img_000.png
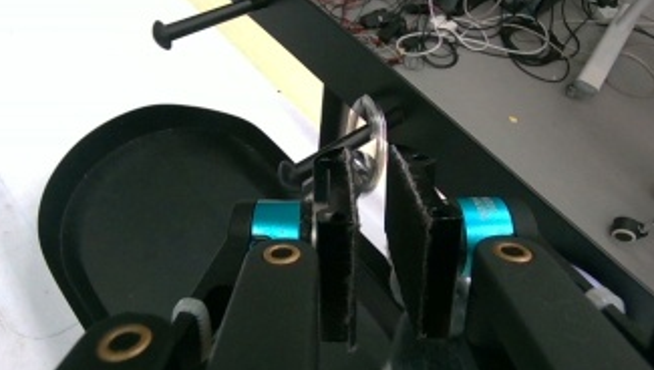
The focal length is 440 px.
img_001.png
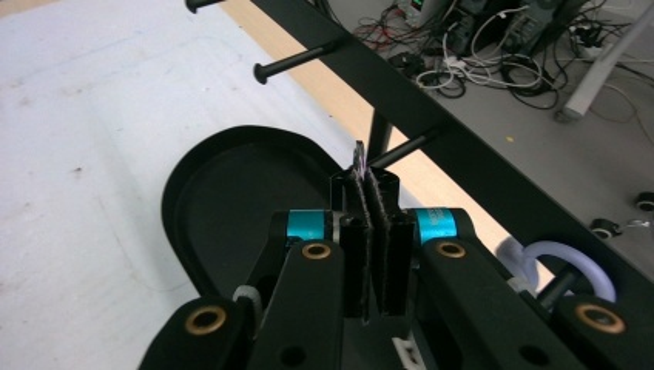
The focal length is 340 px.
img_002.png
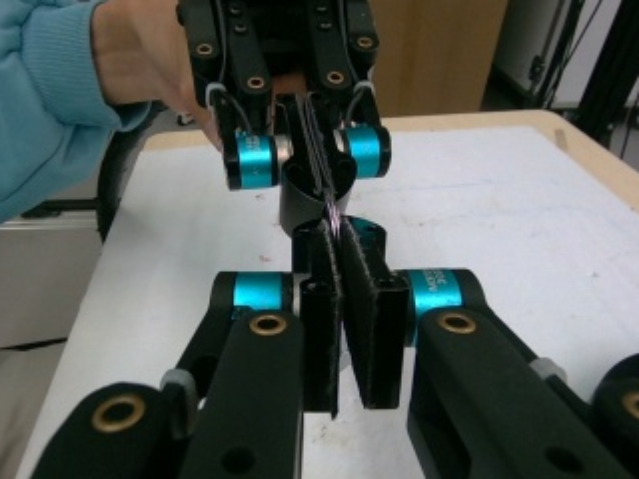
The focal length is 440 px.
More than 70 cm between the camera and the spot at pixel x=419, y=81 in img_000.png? yep
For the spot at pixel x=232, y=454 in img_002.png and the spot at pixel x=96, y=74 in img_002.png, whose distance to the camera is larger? the spot at pixel x=96, y=74 in img_002.png
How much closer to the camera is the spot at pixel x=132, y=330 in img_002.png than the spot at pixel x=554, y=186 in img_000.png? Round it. 89 cm
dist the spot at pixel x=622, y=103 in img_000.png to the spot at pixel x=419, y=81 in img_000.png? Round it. ~66 cm
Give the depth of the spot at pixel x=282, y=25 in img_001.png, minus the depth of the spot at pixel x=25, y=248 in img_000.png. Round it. -10 cm
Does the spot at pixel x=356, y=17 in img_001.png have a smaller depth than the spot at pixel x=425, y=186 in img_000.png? nope
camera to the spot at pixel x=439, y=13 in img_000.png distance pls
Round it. ~148 cm
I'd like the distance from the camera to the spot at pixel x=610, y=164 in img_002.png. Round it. ~55 cm
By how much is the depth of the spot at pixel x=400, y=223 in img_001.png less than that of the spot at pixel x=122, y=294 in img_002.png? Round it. 26 cm
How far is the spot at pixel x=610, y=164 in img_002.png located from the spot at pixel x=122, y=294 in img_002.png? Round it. ~57 cm
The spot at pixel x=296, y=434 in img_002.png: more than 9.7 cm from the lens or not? nope
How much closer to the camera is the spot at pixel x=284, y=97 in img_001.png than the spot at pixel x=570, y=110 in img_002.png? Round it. 152 cm
